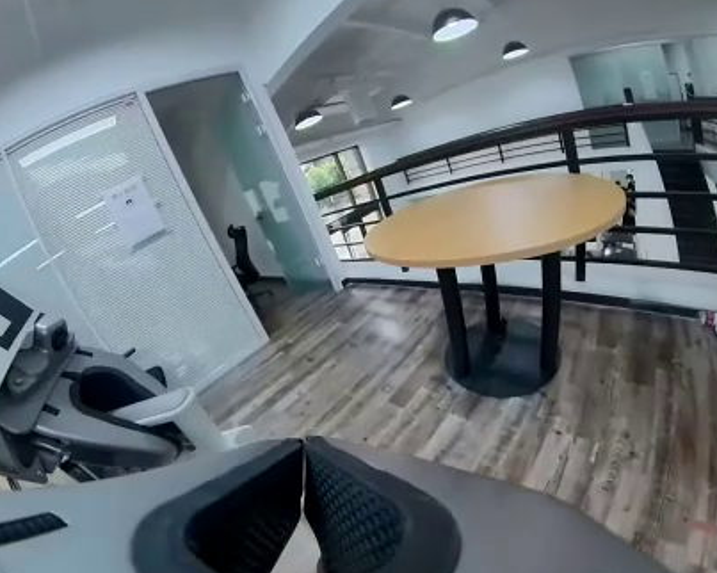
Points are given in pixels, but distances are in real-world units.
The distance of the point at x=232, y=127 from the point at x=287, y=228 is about 1.2 m.
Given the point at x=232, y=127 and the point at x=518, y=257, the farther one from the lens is the point at x=232, y=127.
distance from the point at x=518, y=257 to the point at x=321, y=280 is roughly 2.3 m
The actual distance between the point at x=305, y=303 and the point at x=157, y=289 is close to 1.5 m.
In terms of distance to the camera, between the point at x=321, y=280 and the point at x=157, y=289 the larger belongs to the point at x=321, y=280.
